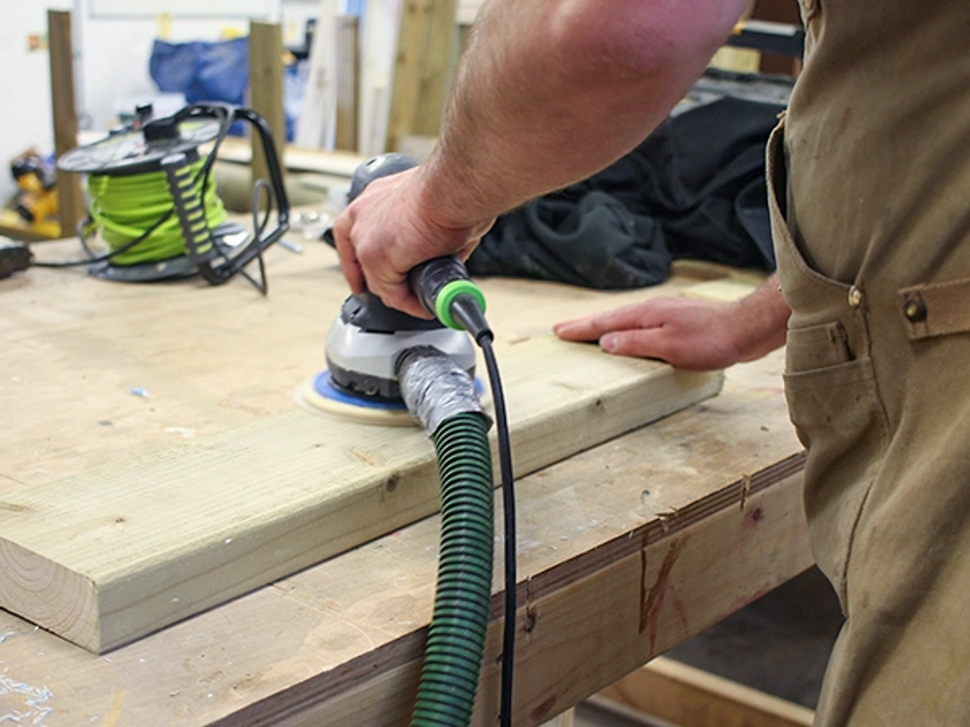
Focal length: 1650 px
Prompt: If I drew a straight line from the hose cuff at pixel x=435, y=388 to the cable reel at pixel x=175, y=199, how long would it be? Give it in cm. No need to be exact.
Response: 65

Prompt: Can you tell how far the point at x=854, y=343 is from the camera? Give it in cm. No need to be exact.
Response: 115

Prompt: Tell me the distance between the orbital sander at pixel x=392, y=331 and the point at x=910, y=556. Give it in cm. No need to be exact.
Response: 47

Prompt: Taking depth into account, what's the distance between the point at x=558, y=68 and the point at x=854, y=343? Give it in cm. No need to be exact.
Response: 28

Prompt: The cable reel is less than 300 cm from camera, true?
Response: yes

Prompt: checking depth order, the point at x=910, y=556 or the orbital sander at pixel x=392, y=331 nearer the camera?
Response: point at x=910, y=556

Prompt: Depth of the hose cuff from the viewer? Give it in cm. No need to be exact.
Response: 127

